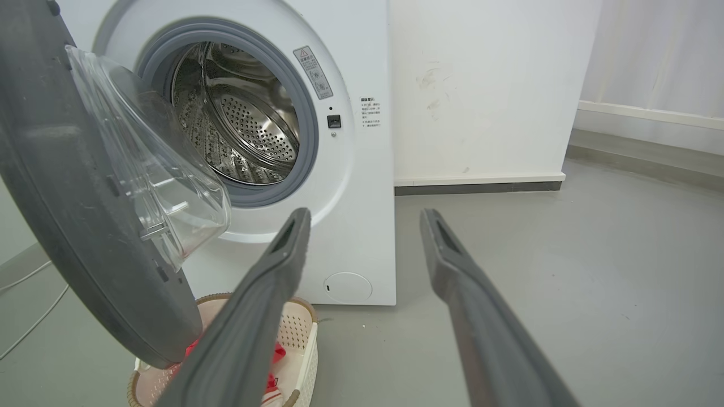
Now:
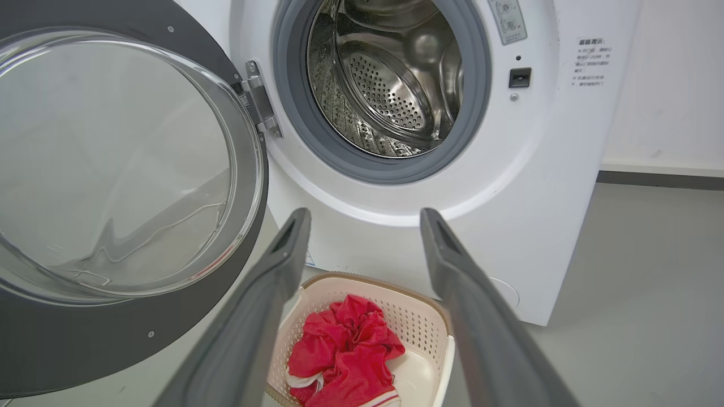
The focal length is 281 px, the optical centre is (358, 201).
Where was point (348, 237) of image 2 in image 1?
[225, 260]
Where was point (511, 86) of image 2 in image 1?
[330, 127]
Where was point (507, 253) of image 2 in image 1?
[355, 250]
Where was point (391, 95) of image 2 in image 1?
[263, 131]
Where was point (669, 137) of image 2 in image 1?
[473, 159]
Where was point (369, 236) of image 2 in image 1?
[244, 255]
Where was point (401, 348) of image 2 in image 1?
[282, 351]
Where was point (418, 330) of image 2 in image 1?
[295, 331]
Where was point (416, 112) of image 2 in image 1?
[287, 146]
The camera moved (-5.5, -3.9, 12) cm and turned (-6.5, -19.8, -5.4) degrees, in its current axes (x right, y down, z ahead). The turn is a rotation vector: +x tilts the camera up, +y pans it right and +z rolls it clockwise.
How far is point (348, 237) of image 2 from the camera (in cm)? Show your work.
Same point in image 1: (225, 260)
Lens distortion: small
With the camera's turn undone = (225, 260) rotated by (6.5, 19.8, 5.4) degrees = (329, 216)
Shift in y = 216 − 237 = -21 px
Pixels from centre = 216 − 201 = 15 px
Depth = (focal length × move down − pixels from centre × move ahead) ÷ shift = (281 × (-3.9) − 15 × 12) ÷ (-21) = (-1095.9 − 180) ÷ (-21) = -1275.9 ÷ (-21) = 60.8 cm
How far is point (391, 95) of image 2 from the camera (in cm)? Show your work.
Same point in image 1: (263, 131)
Lens distortion: small
With the camera's turn undone = (263, 131) rotated by (6.5, 19.8, 5.4) degrees = (370, 96)
Shift in x = 370 − 391 = -21 px
Pixels from centre = 370 − 358 = 12 px
Depth = (focal length × move right − pixels from centre × move ahead) ÷ shift = (281 × (-5.5) − 12 × 12) ÷ (-21) = (-1545.5 − 144) ÷ (-21) = -1689.5 ÷ (-21) = 80.5 cm
